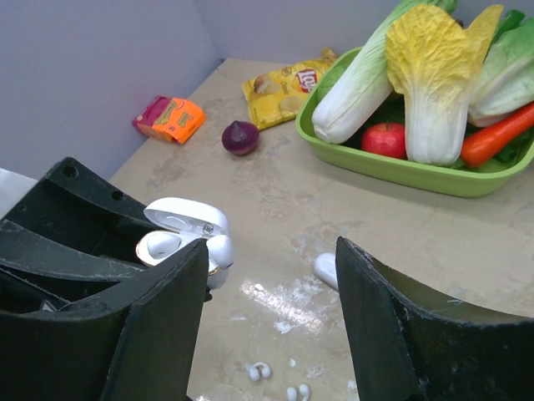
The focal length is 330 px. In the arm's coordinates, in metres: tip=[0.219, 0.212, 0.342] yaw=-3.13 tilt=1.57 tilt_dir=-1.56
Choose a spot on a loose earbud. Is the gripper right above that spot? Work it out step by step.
Loose earbud: at (327, 269)
Spot straight below the gripper: (351, 387)
Offset right in the image ≈ -0.008 m
Offset up in the image ≈ 0.142 m
Image right, in the arm's axes = (cos(yaw), sin(yaw)) = (cos(-3.13), sin(-3.13)) = (-1.000, -0.012)
Image up, in the arm's axes = (-sin(yaw), cos(yaw)) = (0.012, -1.000)
Move = offset right × image right + offset up × image up = -0.008 × (-1.000, -0.012) + 0.142 × (0.012, -1.000) = (0.010, -0.142) m
New position = tip + move = (0.219, 0.212) + (0.010, -0.142) = (0.229, 0.070) m
Length of the move = √(0.010² + (-0.142)²) = 0.142 m
Lined up (within 0.02 m)? 0.142 ≥ 0.02, so no
